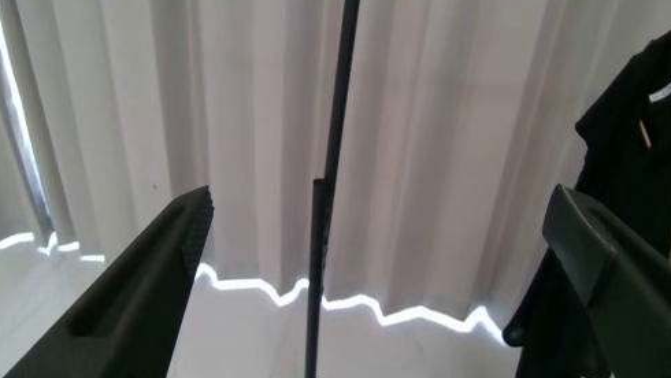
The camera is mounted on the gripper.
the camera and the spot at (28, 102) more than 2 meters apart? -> Nope.
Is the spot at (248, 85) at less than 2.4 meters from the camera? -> Yep.
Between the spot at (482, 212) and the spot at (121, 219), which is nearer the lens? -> The spot at (482, 212).
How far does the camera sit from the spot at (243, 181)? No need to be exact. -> 1.3 meters.
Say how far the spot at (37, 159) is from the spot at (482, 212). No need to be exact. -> 1.3 meters.
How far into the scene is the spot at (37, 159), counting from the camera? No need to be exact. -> 1.4 meters.
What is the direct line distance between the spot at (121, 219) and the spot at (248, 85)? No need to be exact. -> 0.6 meters.
